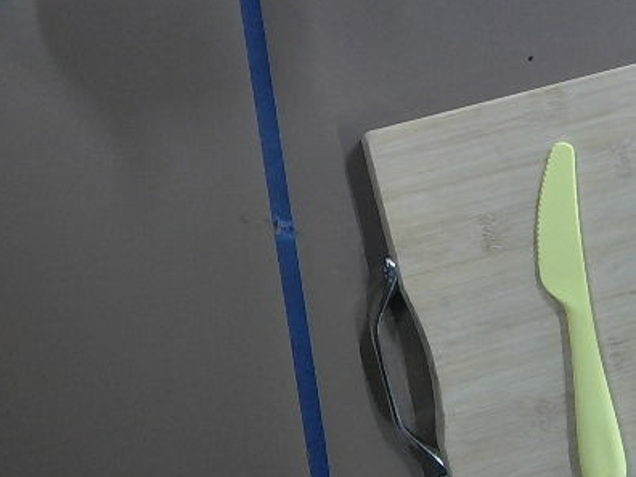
Please tell me the depth of the surface at <578, 114> as seen from the camera. (Unit: m) Number only. 0.361
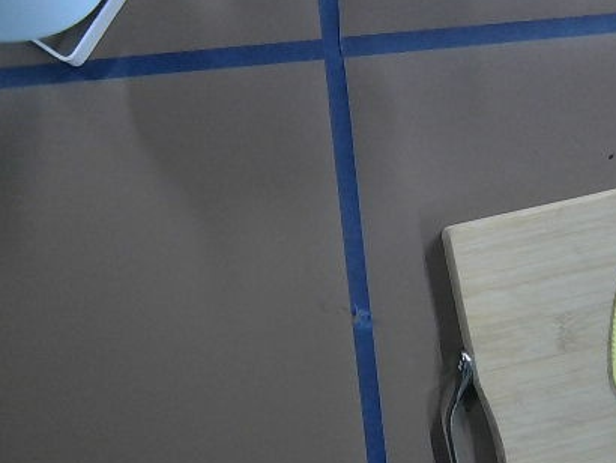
Please tell me the depth of the surface at <550, 211> as seen from the camera. (Unit: m) Number only. 0.336
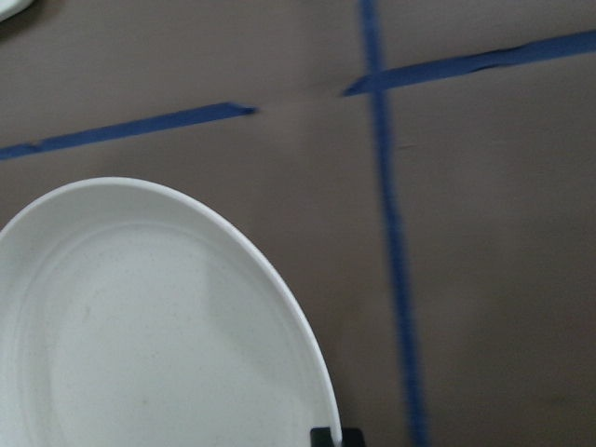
Please tell me the depth of the surface at <144, 29> as seen from the camera. (Unit: m) Number only. 0.291
